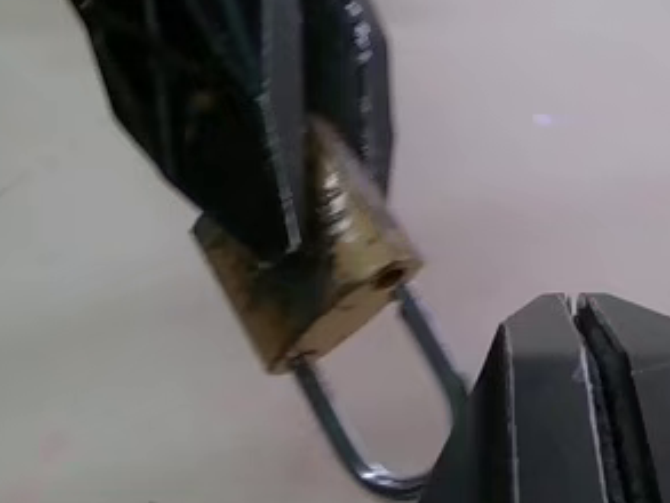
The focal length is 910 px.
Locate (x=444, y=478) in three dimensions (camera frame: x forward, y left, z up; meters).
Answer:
(0.066, -0.008, -0.017)

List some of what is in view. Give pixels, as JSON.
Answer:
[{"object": "thin silvery shackle", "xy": [392, 424]}]

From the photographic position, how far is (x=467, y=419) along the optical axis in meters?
0.071

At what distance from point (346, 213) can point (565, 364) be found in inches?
1.65

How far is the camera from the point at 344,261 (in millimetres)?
107

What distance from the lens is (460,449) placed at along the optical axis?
0.068 meters

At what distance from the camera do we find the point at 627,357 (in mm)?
72

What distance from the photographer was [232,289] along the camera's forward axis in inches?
4.70

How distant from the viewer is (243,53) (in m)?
0.104

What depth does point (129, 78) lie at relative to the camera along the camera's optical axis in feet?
0.370

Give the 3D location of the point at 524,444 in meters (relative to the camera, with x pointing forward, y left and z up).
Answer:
(0.066, -0.014, -0.015)

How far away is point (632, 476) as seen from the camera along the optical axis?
64mm
